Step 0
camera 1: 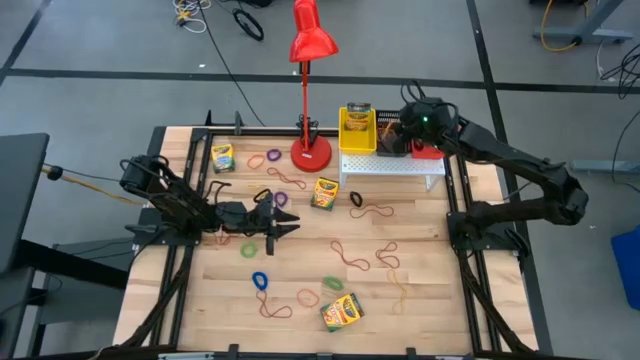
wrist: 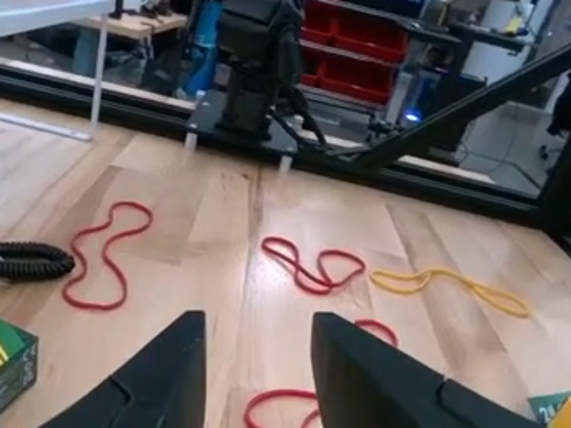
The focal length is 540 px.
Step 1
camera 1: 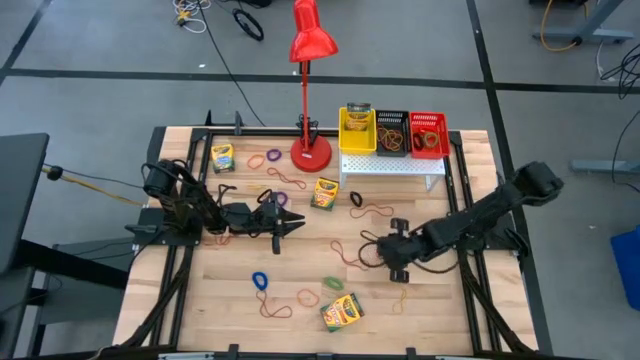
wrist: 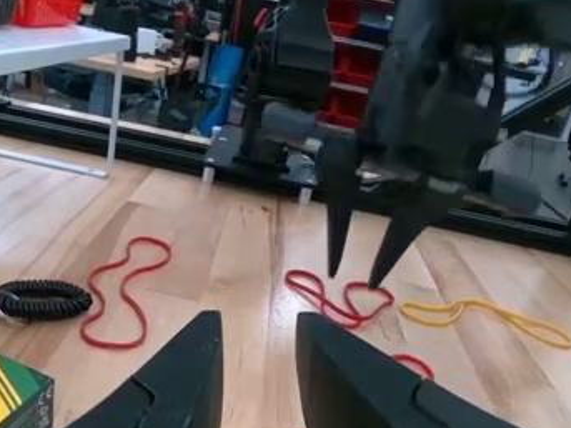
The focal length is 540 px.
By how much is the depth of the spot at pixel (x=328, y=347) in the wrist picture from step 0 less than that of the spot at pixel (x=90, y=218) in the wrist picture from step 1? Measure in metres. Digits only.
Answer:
0.334
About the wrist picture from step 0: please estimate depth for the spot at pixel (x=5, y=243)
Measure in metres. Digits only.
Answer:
0.309
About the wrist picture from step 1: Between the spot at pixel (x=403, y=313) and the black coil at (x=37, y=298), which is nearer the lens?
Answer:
black coil at (x=37, y=298)
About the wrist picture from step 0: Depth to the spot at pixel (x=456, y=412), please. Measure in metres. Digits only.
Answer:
0.067
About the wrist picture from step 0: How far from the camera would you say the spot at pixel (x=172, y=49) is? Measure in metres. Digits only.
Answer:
2.492
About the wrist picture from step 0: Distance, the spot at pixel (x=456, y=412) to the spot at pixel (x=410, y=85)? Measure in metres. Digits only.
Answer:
3.986
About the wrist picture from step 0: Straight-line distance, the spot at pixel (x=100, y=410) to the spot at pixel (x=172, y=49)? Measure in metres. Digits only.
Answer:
2.602
